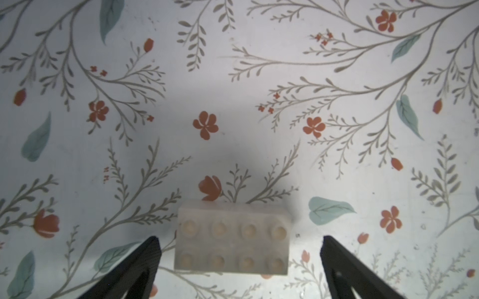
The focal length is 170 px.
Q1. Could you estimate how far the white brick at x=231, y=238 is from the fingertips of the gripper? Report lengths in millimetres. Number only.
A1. 7

